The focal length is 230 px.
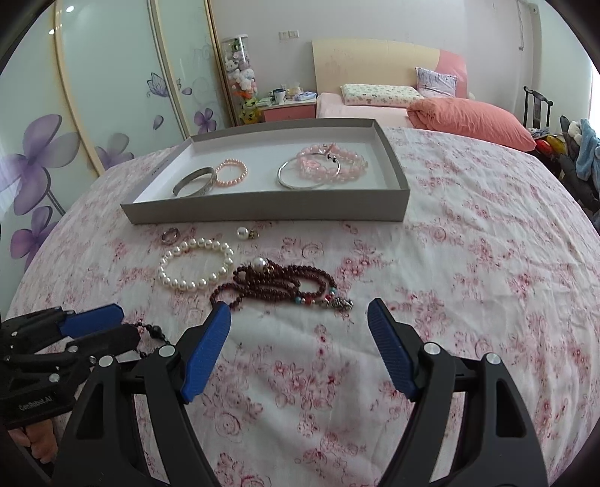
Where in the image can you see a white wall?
[375,22]

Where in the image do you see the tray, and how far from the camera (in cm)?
(262, 208), 20.4 cm

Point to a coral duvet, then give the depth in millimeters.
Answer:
(468, 120), 769 millimeters

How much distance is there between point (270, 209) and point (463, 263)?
0.174 meters

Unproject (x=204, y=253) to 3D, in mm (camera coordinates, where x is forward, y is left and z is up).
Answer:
(198, 86, -9)

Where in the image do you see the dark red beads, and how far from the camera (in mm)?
(277, 281), 165 mm

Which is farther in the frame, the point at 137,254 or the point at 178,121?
the point at 178,121

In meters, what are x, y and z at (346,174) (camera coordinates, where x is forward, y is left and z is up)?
(0.244, -0.052, 0.077)

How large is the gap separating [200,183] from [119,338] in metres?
0.236

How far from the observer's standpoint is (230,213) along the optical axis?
214 millimetres

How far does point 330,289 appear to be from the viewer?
0.156 metres

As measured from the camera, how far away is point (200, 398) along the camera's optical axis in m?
0.112

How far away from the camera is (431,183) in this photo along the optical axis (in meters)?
0.234

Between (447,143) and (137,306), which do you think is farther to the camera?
(447,143)

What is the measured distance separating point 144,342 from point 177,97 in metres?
1.661

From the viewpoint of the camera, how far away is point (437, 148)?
29.8cm

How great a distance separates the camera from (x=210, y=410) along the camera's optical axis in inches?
4.19

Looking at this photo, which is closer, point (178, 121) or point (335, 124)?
point (335, 124)

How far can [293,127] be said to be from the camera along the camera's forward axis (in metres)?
0.338

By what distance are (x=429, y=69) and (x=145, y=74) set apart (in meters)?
2.248

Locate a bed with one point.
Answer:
(373, 111)

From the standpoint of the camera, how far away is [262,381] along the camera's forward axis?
0.391 feet
